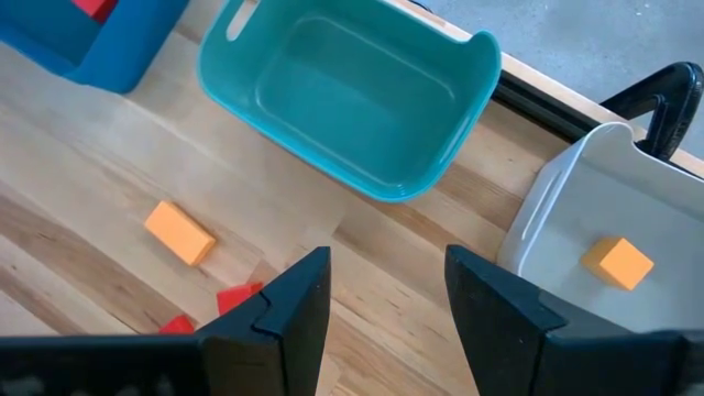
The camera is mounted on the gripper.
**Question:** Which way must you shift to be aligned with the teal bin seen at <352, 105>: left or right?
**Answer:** left

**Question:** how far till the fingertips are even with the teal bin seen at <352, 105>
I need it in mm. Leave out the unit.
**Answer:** 251

